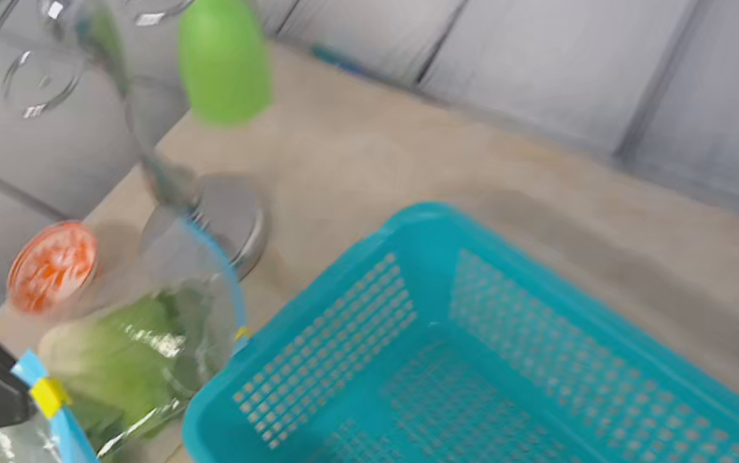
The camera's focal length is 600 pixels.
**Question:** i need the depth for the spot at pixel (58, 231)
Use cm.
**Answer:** approx. 61.6 centimeters

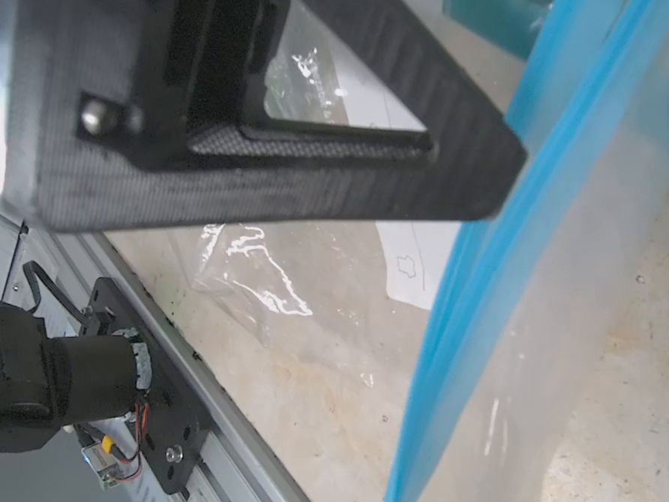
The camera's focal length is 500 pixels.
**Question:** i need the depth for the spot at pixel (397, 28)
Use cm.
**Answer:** approx. 7.4 centimeters

